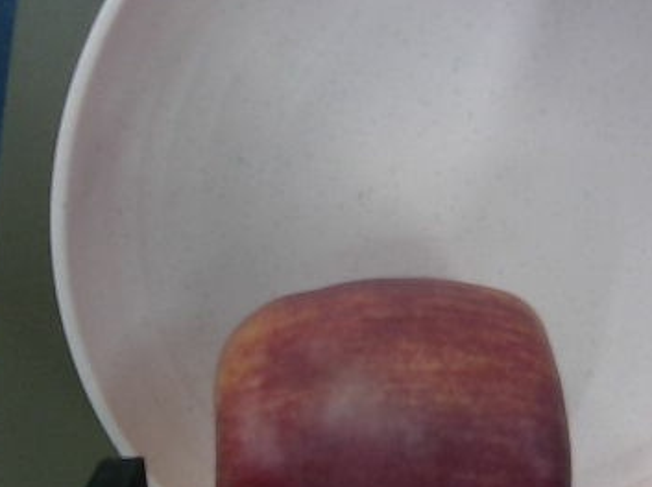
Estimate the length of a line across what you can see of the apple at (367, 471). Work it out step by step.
True span: about 6.0 cm
Edge pixels: (217, 471), (569, 471)
Span in the image = 569 - 217 = 352 px
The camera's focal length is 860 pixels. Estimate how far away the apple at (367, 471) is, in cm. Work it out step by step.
Distance from the camera = focal length * true span / span in the image = 860 * 6.0 / 352 = 14.7 cm
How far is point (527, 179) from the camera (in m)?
0.20
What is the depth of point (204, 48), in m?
0.17
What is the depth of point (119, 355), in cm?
18.5
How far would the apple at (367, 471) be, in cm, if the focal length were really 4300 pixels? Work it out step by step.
Distance from the camera = focal length * true span / span in the image = 4300 * 6.0 / 352 = 73.3 cm
